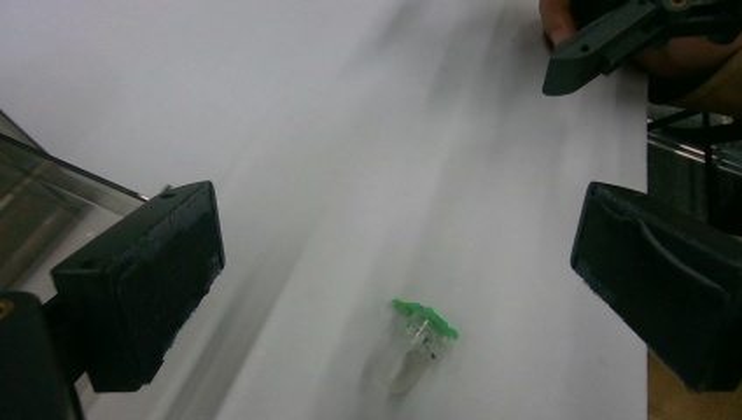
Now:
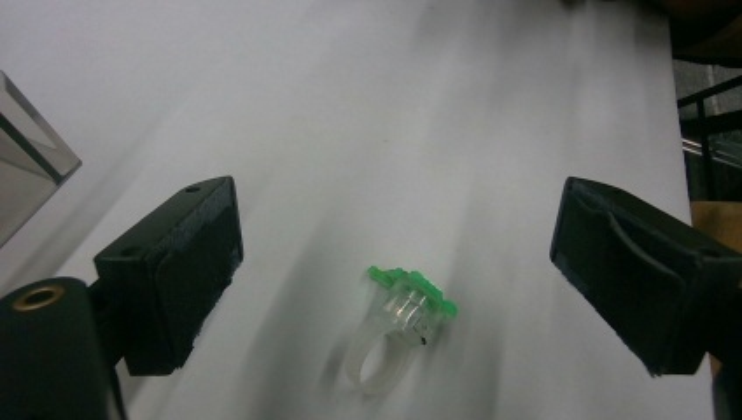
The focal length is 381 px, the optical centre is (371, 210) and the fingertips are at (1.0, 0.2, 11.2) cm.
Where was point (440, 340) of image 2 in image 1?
[445, 355]
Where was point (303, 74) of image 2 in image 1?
[338, 131]
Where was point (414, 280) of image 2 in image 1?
[427, 313]
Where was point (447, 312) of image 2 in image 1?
[450, 336]
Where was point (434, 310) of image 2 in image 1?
[441, 334]
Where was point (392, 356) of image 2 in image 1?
[410, 367]
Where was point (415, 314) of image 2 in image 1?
[428, 337]
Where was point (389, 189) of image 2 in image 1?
[407, 236]
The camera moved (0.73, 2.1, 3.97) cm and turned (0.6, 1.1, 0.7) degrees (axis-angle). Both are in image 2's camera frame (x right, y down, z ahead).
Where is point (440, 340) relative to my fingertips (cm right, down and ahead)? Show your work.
In image 1: (445, 355)
Lens distortion: small
Corrected for the turn = (445, 355) rotated by (-0.6, -1.1, -0.7) degrees = (440, 358)
Disparity in y = 358 - 340 = 18 px
Pixels from centre = 358 - 210 = 148 px
Depth = (focal length × move down - pixels from centre × move ahead) / disparity = (381 × 2.1 - 148 × 3.97) / 18 = (800.1 - 587.56) / 18 = 212.54 / 18 = 11.8 cm
Right of the camera = (x - centre x) × depth / focal length = (440 - 371) × 11.8 / 381 = 2.1 cm
Down from the camera = (y - centre y) × depth / focal length = (340 - 210) × 11.8 / 381 = 4.0 cm
Offset = (right, down, depth) - fingertips = (2.1, 4.0, 11.8) - (1.0, 0.2, 11.2) = (1.1, 3.8, 0.6) cm
Between the fingers? no
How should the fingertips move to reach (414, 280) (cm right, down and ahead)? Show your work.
In image 1: (427, 313)
Lens distortion: small
Corrected for the turn = (427, 313) rotated by (-0.6, -1.1, -0.7) degrees = (421, 316)
Disparity in y = 316 - 280 = 36 px
Pixels from centre = 316 - 210 = 106 px
Depth = (focal length × move down - pixels from centre × move ahead) / disparity = (381 × 2.1 - 106 × 3.97) / 36 = (800.1 - 420.82) / 36 = 379.28 / 36 = 10.5 cm
Right of the camera = (x - centre x) × depth / focal length = (414 - 371) × 10.5 / 381 = 1.2 cm
Down from the camera = (y - centre y) × depth / focal length = (280 - 210) × 10.5 / 381 = 1.9 cm
Offset = (right, down, depth) - fingertips = (1.2, 1.9, 10.5) - (1.0, 0.2, 11.2) = (0.2, 1.7, -0.7) cm
Between the fingers? maybe
